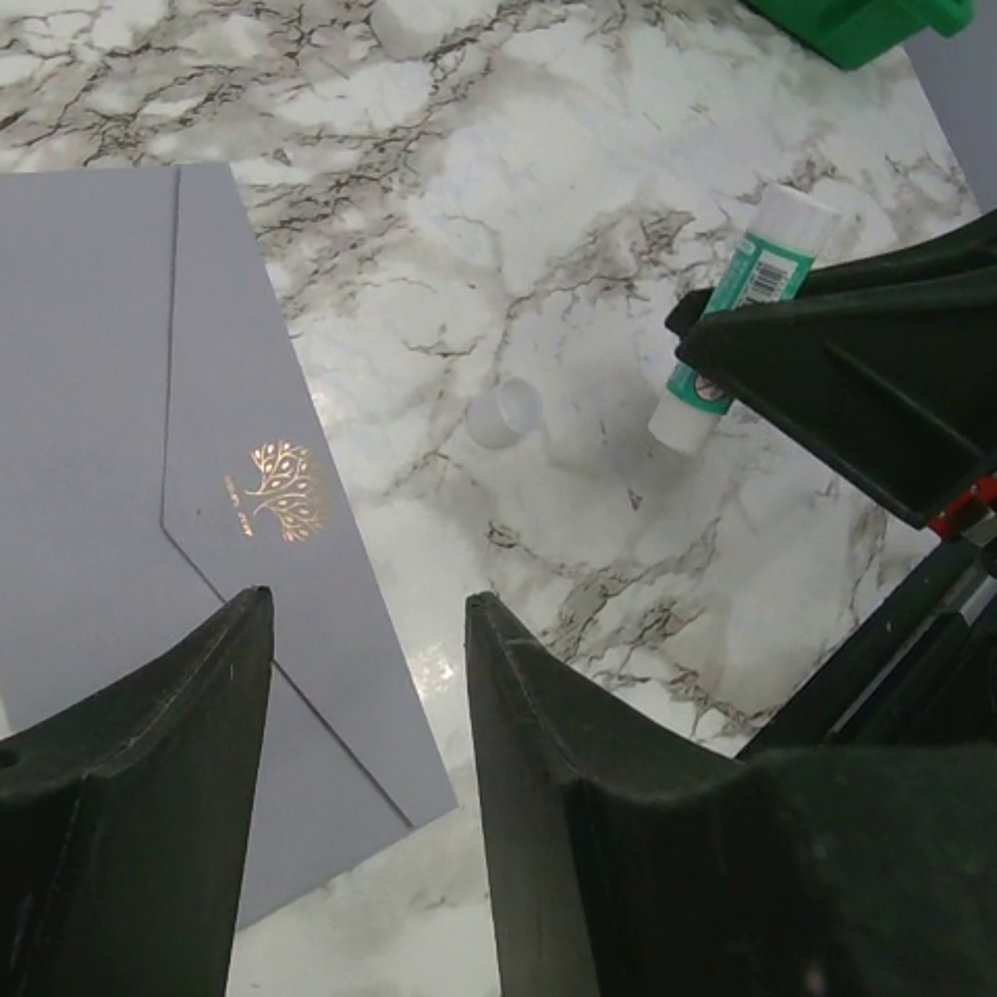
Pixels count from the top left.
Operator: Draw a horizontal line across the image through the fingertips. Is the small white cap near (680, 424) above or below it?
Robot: The small white cap near (680, 424) appears above the fingertips in the image.
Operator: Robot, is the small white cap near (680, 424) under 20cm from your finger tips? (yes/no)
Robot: Yes.
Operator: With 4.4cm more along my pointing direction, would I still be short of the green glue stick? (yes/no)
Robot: Yes.
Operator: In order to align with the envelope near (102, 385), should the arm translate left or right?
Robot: Left, as far as I can tell.
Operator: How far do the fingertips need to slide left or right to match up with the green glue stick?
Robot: Looks like 10.5cm to the right.
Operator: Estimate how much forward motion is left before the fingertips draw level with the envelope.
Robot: Estimated 9.4cm.
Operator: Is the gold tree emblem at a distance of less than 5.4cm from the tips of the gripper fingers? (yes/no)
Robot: No.
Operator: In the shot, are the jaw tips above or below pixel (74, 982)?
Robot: In the shot, the jaw tips are above pixel (74, 982).
